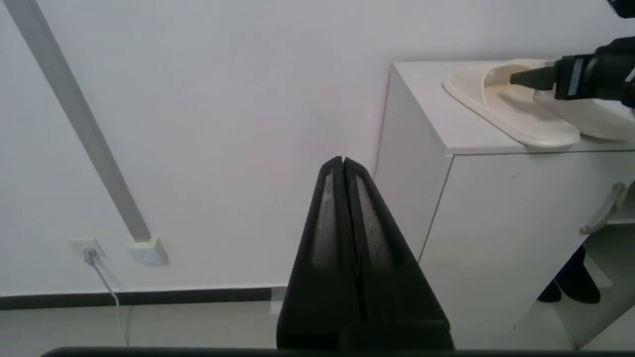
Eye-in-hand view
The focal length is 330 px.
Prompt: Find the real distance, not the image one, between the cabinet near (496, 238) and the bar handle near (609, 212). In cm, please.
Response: 12.3 cm

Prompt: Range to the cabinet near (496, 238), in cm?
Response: 38.1 cm

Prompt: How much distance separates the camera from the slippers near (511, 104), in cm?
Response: 34.5 cm

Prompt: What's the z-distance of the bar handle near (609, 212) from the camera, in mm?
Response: 364 mm

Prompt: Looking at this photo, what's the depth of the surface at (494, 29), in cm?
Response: 47.3 cm

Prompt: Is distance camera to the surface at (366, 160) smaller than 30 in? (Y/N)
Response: Y

